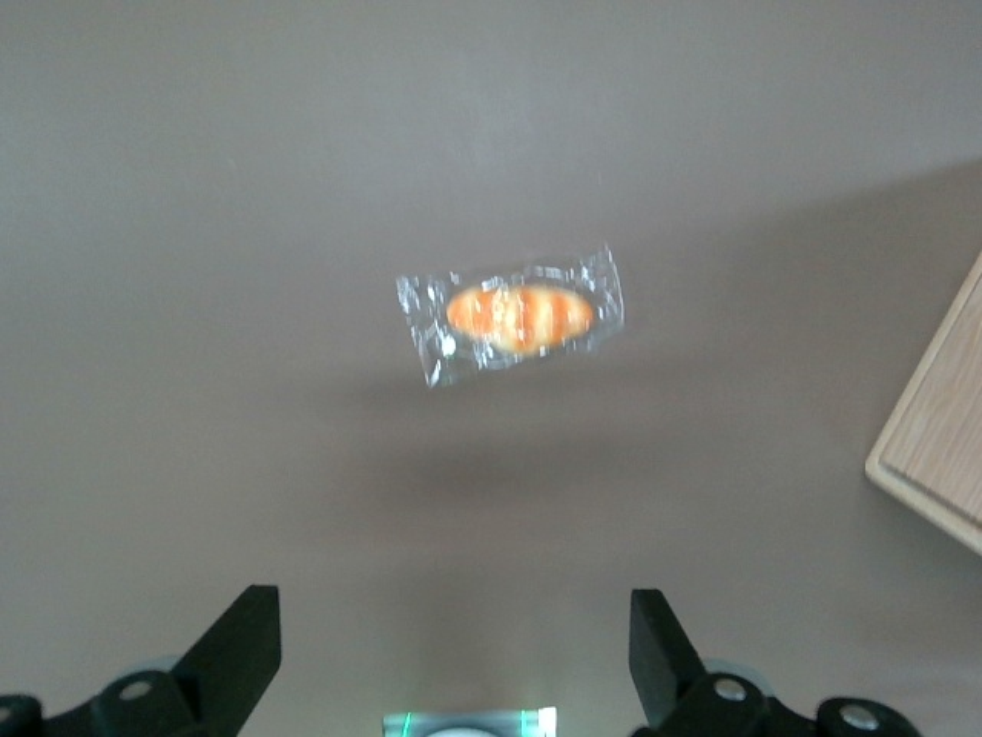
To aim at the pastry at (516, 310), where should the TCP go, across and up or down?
Shift 0.033 m to the right and 0.048 m up.

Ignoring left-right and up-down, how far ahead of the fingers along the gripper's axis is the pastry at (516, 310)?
It's 0.387 m.

